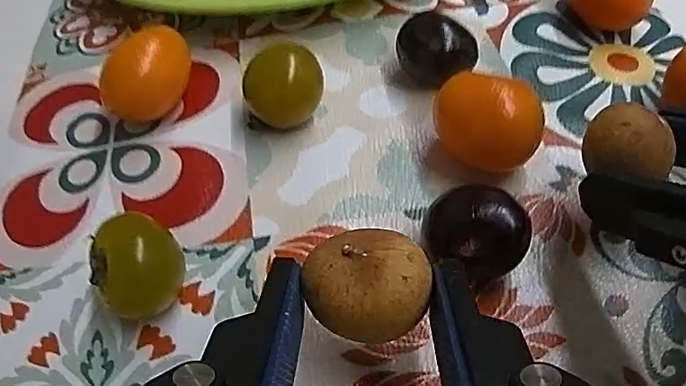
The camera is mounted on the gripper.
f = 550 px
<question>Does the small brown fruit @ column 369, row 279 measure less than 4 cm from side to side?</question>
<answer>yes</answer>
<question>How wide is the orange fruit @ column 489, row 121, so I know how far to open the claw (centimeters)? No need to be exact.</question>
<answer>3</answer>
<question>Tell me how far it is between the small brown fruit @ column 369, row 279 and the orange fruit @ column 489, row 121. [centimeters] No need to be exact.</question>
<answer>7</answer>
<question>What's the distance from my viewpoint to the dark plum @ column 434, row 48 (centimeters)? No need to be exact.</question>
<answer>18</answer>
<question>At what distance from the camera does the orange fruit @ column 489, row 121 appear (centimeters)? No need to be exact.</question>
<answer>16</answer>
